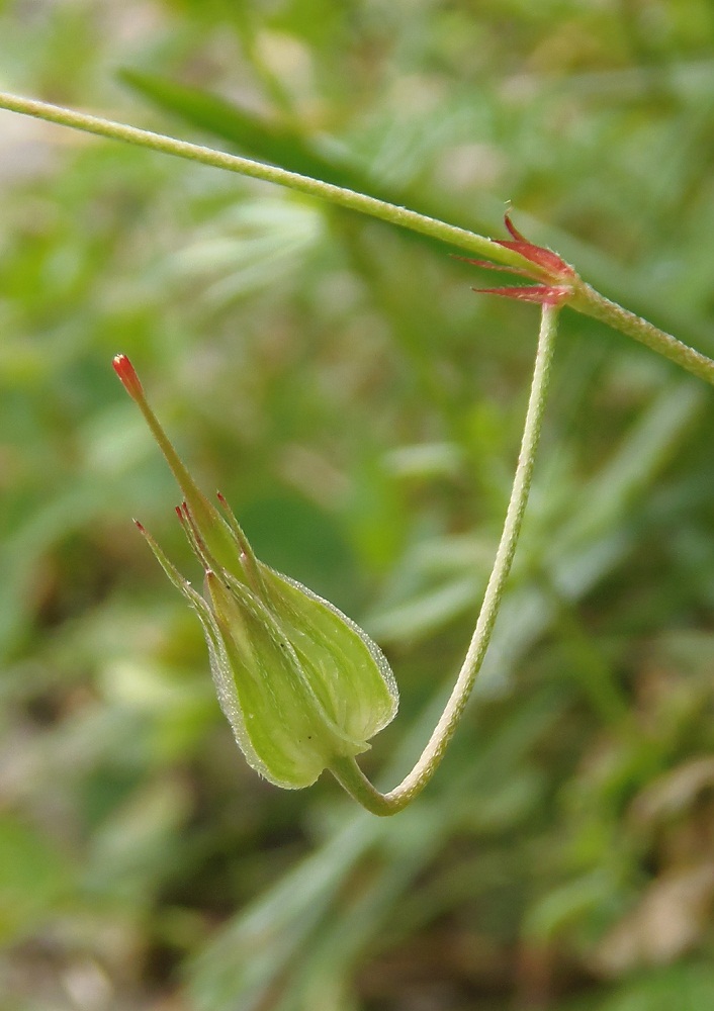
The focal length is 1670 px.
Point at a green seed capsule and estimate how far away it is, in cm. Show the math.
Location: (274, 643)
Opposite edges: (116, 358), (341, 755)
Apparent span = √((341 − 116)² + (755 − 358)²) = 456 px
Real span ≈ 2.0 cm
Depth = focal length × real span ÷ apparent span = 1670 × 2.0 ÷ 456 = 7.3 cm
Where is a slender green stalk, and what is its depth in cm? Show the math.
Location: (484, 617)
Opposite edges: (391, 811), (557, 309)
Apparent span = √((557 − 391)² + (811 − 309)²) = 529 px
Real span ≈ 2.2 cm
Depth = focal length × real span ÷ apparent span = 1670 × 2.2 ÷ 529 = 6.9 cm
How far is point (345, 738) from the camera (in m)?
0.073
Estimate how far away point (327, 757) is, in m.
0.073
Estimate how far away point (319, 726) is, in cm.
7.3
